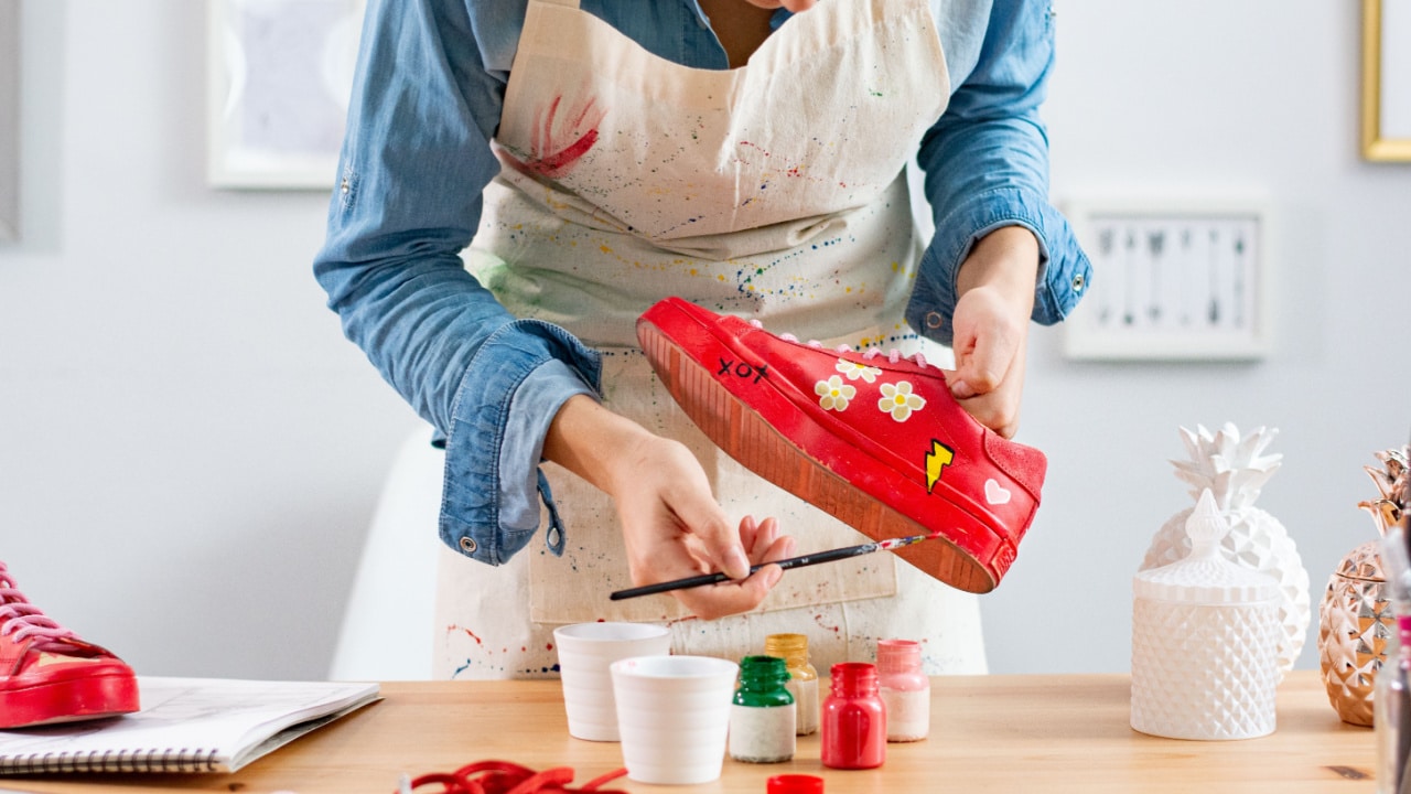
Query: Tell me the distance between the camera and the white ceramic pineapple jar at pixel x=1205, y=640.
Result: ~116.2 cm
Query: depth of the red sneaker at pixel x=854, y=437
Result: ~119.0 cm
Query: Give me the range from the camera to the paintbrush.
Result: ~112.6 cm
Query: whats closer to the camera pixel x=970, y=538 or pixel x=471, y=656
Result: pixel x=970, y=538
Query: I want to know how far the white ceramic cup at pixel x=674, y=717 is from the camera.
Result: ~106.5 cm
Query: Estimate the camera's range to pixel x=475, y=334.
Result: ~122.1 cm
Query: So how far is the paintbrush at pixel x=784, y=564 from the white ceramic cup at pixel x=674, y=717?
Result: ~11.6 cm
